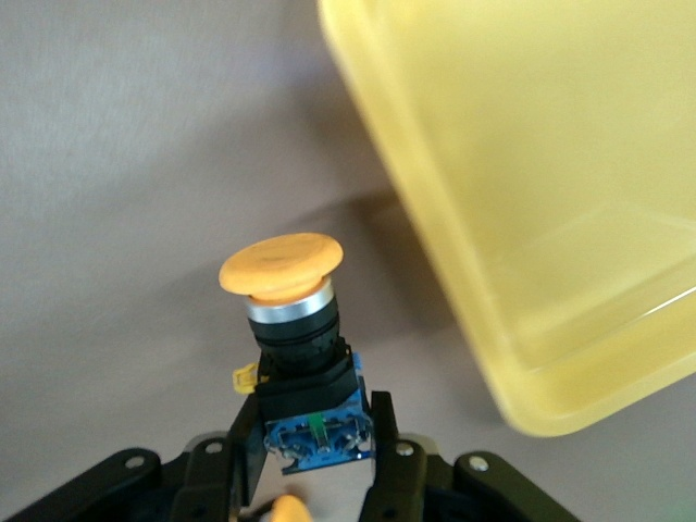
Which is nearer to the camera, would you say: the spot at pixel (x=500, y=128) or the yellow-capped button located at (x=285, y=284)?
Between the spot at pixel (x=500, y=128) and the yellow-capped button located at (x=285, y=284), the one closer to the camera is the yellow-capped button located at (x=285, y=284).
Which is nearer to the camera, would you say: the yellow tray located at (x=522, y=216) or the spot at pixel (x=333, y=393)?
Between the yellow tray located at (x=522, y=216) and the spot at pixel (x=333, y=393), the one closer to the camera is the spot at pixel (x=333, y=393).
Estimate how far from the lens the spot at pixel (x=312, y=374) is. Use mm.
The camera sees the spot at pixel (x=312, y=374) at a depth of 133 millimetres.
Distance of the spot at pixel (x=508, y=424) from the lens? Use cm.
The camera is separated from the spot at pixel (x=508, y=424) by 26.0 centimetres.
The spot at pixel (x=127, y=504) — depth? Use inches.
From the viewpoint of this photo, the spot at pixel (x=127, y=504) is 3.9 inches away.
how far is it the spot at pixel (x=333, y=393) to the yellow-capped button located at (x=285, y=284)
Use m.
Between the spot at pixel (x=333, y=393) and the yellow-capped button located at (x=285, y=284), the distance is 0.040 metres.
